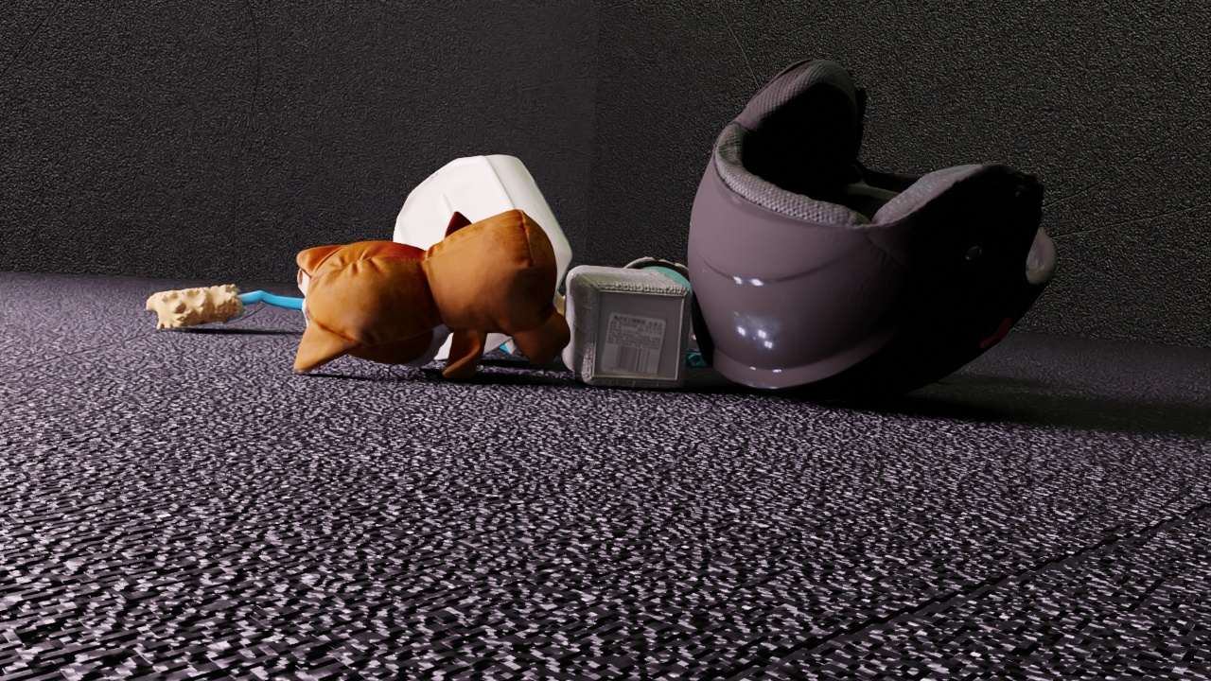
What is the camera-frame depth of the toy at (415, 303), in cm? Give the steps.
Opposite edges: (294, 367), (564, 318)
Real size across the view ≈ 20.7 cm
Size in the image = sqrt((564 - 294)^2 + (367 - 318)^2) = 274 px
Focal length ≈ 870 px
Distance from the camera = focal length * real size / size in the image = 870 * 20.7 / 274 = 65.7 cm
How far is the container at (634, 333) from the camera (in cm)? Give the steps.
Opposite edges: (566, 321), (690, 321)
Real size across the view ≈ 9.9 cm
Size in the image = 690 - 566 = 124 px
Distance from the camera = focal length * real size / size in the image = 870 * 9.9 / 124 = 69.5 cm
